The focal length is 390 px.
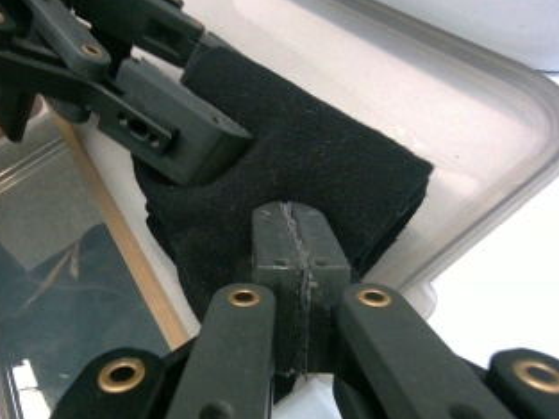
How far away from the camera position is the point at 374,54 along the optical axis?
193mm

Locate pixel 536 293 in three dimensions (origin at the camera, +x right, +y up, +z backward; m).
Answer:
(0.077, -0.025, -0.121)

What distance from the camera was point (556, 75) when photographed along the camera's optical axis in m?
0.168

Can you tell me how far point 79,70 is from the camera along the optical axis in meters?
0.088

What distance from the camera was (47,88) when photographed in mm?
90

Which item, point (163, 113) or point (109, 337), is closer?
point (163, 113)

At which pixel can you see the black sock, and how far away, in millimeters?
[302, 166], 104 millimeters

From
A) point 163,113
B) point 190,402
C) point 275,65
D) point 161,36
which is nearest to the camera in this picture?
point 190,402

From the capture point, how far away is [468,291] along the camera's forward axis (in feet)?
0.406

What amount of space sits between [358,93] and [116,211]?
4.74 inches

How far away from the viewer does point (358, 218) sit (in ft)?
0.329

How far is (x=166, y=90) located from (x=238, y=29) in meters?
0.161

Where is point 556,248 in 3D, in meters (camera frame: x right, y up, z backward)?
(0.087, -0.012, -0.128)

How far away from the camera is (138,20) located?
15.0cm

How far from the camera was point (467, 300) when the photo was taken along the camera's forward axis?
0.402 ft

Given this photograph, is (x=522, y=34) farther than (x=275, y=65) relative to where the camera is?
No
